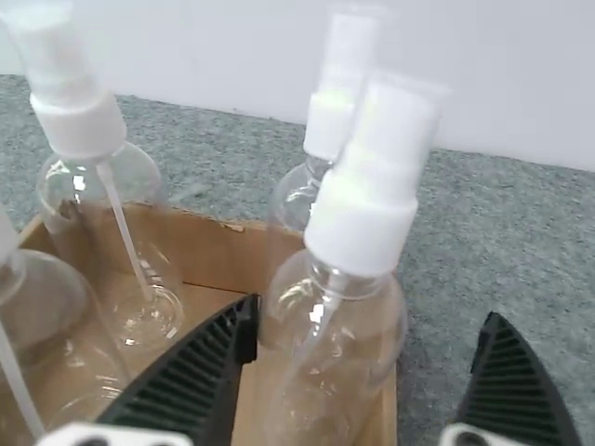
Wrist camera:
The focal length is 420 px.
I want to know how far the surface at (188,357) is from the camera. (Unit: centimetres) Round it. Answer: approx. 10 centimetres
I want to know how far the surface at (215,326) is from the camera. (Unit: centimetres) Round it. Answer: approx. 11 centimetres
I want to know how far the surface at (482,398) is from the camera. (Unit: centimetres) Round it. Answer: approx. 8 centimetres
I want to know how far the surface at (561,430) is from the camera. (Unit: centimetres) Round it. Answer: approx. 7 centimetres
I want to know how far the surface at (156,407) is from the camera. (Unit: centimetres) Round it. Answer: approx. 8 centimetres
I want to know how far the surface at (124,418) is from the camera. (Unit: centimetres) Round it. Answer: approx. 8 centimetres
